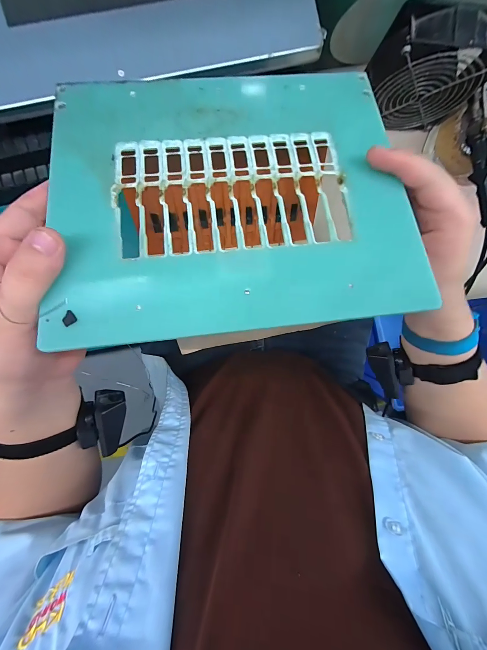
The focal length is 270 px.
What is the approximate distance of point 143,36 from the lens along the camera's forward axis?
0.959 ft

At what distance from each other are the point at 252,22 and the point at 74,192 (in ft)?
1.024

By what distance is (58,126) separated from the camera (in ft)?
0.656

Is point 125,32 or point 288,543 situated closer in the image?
point 288,543

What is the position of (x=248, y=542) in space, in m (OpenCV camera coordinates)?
(0.003, 0.146, 0.180)

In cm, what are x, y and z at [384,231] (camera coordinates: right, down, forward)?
(10.2, -6.8, 19.4)

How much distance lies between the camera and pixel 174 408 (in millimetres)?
319

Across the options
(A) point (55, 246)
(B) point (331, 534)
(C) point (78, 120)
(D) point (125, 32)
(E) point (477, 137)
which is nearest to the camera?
(A) point (55, 246)

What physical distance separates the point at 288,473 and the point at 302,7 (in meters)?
0.493

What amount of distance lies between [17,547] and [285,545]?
0.244 metres

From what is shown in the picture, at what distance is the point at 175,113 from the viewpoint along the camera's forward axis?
0.689 feet

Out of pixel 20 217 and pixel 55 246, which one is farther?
pixel 20 217

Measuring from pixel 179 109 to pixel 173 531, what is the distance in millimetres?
321

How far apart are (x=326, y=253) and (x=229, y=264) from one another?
0.068 meters

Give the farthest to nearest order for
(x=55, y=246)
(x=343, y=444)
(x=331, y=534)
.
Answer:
(x=343, y=444) → (x=331, y=534) → (x=55, y=246)

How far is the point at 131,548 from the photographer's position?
18.6 cm

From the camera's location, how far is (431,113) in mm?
337

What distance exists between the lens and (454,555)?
0.174m

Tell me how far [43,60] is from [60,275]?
0.303 metres

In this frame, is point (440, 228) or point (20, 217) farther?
point (440, 228)

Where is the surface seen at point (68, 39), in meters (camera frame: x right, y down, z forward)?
(-0.189, -0.307, 0.286)

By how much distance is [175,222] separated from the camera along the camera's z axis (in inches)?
11.21

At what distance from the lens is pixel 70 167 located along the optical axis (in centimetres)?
19.1
